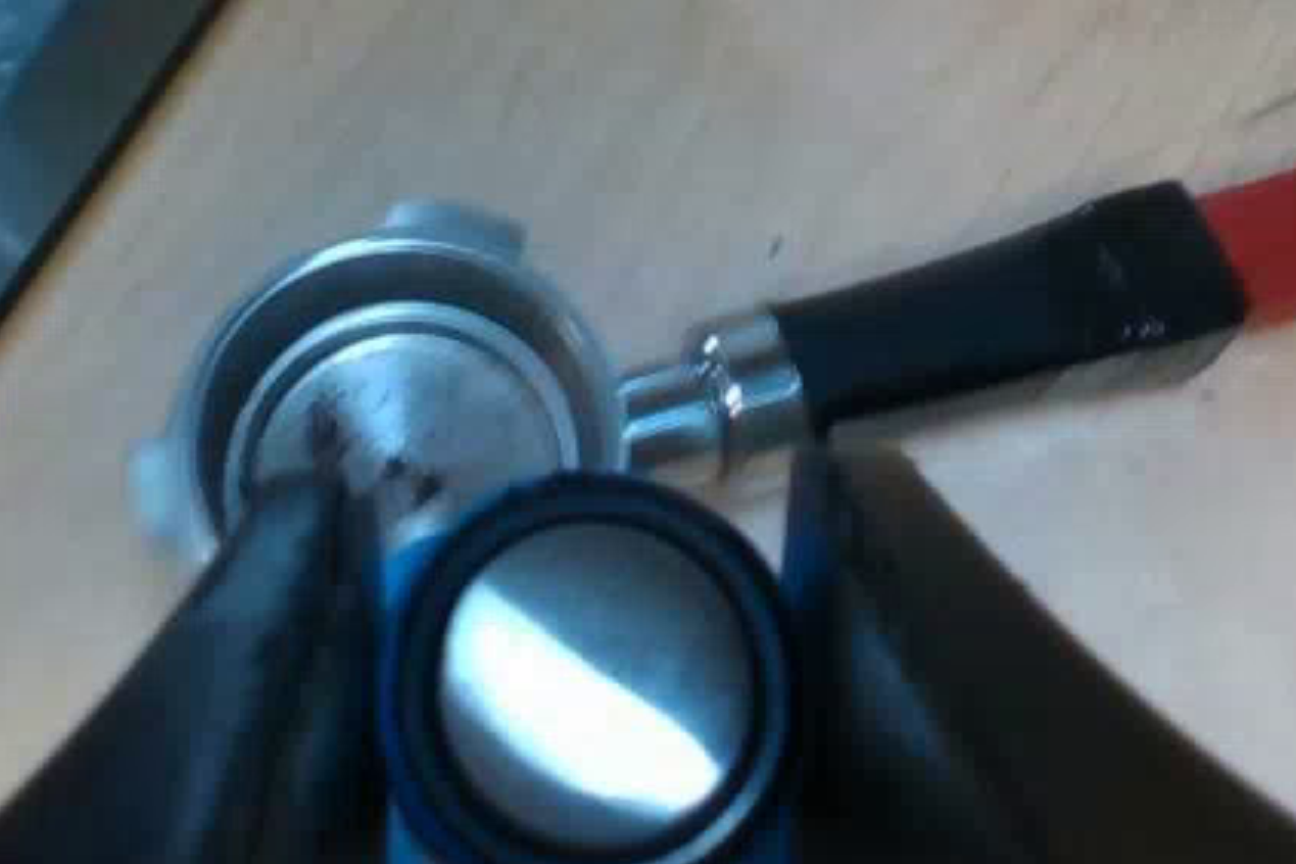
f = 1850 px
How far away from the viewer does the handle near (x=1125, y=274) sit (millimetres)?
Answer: around 281 millimetres
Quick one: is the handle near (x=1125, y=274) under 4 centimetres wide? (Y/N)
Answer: Y
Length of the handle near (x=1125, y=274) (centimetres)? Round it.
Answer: around 7 centimetres
